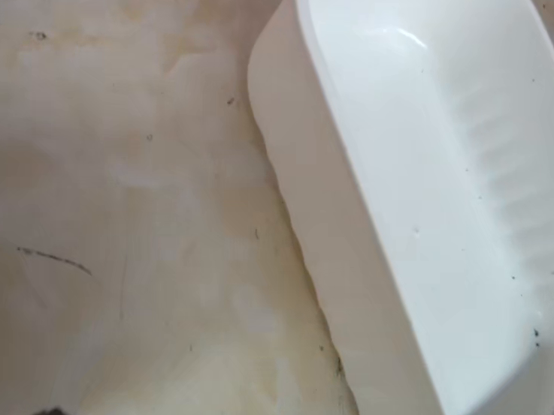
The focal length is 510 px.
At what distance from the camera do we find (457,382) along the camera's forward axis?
246 millimetres

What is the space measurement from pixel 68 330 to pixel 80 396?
0.75 inches

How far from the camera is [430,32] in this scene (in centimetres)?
28.1

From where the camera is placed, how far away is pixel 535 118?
260 mm

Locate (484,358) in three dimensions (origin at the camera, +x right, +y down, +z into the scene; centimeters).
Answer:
(10.6, 7.0, 25.9)

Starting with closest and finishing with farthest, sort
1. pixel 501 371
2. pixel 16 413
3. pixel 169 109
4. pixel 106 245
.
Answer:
1. pixel 16 413
2. pixel 106 245
3. pixel 169 109
4. pixel 501 371

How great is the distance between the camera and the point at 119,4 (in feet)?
0.667

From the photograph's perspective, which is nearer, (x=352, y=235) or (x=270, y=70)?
(x=352, y=235)

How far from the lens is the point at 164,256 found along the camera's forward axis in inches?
7.44

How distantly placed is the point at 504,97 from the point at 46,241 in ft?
0.763

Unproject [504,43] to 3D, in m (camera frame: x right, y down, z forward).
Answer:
(0.124, -0.084, 0.260)

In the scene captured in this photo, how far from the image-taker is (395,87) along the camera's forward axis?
276 millimetres

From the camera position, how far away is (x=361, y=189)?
16.3 centimetres

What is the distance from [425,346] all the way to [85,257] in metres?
0.113

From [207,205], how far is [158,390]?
0.064 meters

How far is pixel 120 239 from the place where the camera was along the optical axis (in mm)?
183

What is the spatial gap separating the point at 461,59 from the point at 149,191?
191 mm

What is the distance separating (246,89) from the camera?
225 mm

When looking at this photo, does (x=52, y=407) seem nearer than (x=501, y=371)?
Yes

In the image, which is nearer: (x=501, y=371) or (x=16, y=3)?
(x=16, y=3)

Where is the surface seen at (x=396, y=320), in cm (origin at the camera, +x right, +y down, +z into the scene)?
(3.9, 3.3, 16.5)

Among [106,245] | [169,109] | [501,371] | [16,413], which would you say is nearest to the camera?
[16,413]

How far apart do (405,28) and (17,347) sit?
0.237 m
